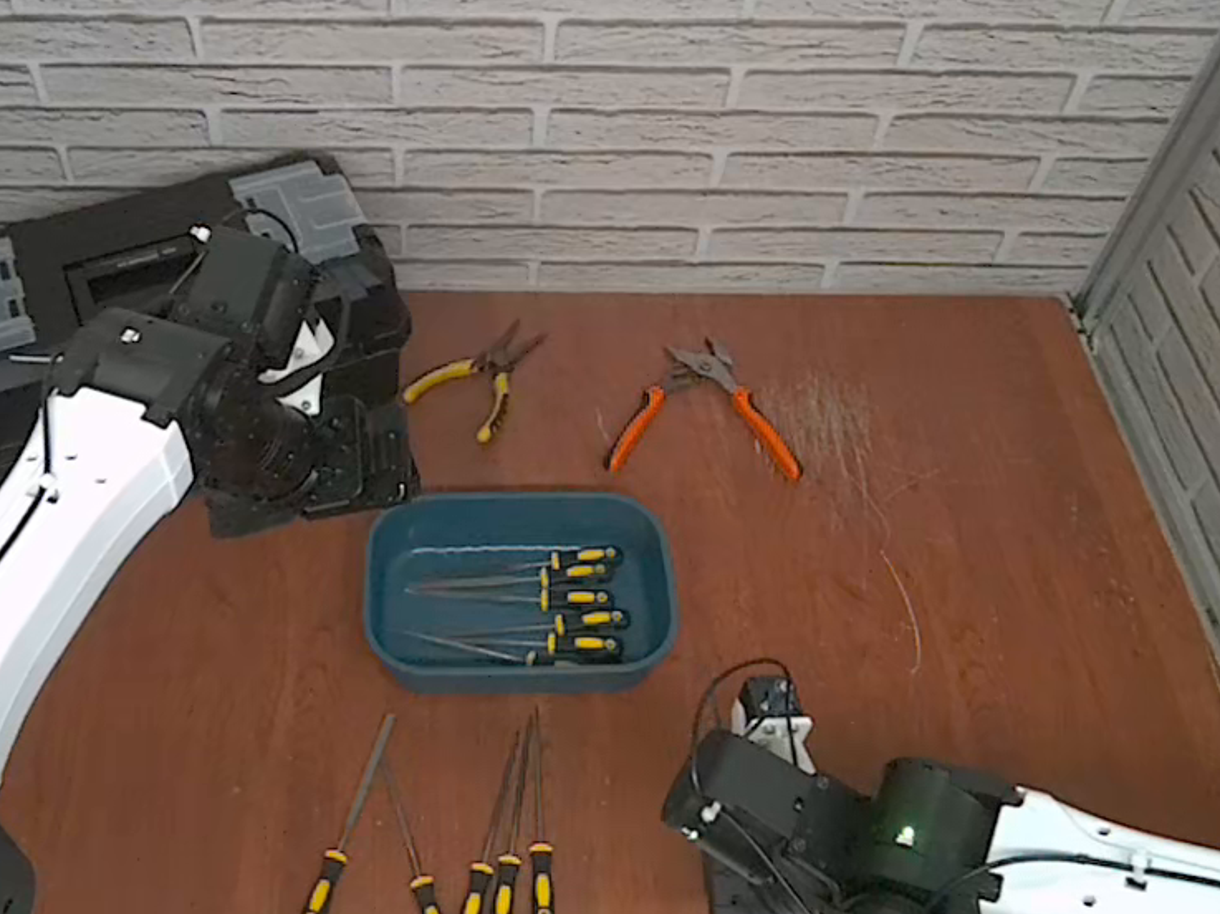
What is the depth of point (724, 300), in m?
1.24
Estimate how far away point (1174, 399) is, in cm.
115.0
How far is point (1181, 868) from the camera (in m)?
0.50
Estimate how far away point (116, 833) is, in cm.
88.5
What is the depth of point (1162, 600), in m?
1.02
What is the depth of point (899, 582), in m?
1.02
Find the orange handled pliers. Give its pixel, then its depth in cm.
(687, 370), 116.3 cm
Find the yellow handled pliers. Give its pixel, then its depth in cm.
(500, 356), 117.3 cm
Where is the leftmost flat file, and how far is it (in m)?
(317, 906), 0.840 m
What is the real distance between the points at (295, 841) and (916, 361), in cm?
75.8
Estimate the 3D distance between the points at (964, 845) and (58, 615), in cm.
41.7
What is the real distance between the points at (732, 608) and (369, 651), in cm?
31.4
